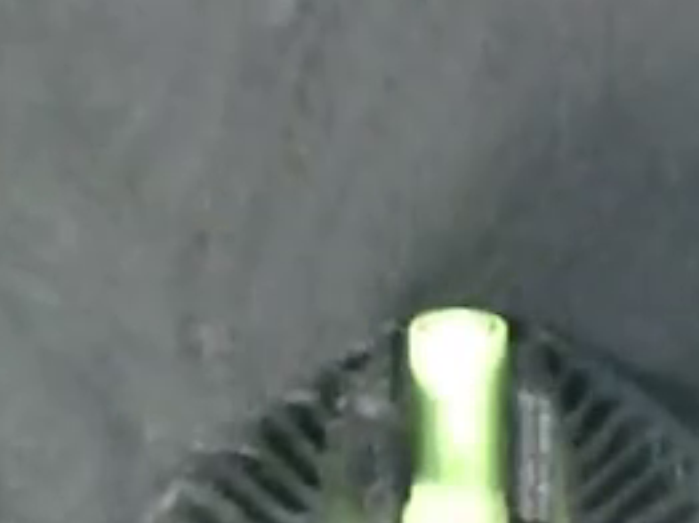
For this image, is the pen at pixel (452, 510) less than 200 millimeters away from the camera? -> Yep
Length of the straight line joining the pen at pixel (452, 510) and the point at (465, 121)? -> 39 millimeters
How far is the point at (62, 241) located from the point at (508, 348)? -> 47 millimeters
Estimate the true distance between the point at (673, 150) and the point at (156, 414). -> 61 millimeters
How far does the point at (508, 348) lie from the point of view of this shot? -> 119 millimeters
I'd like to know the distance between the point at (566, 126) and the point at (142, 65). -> 41 millimeters
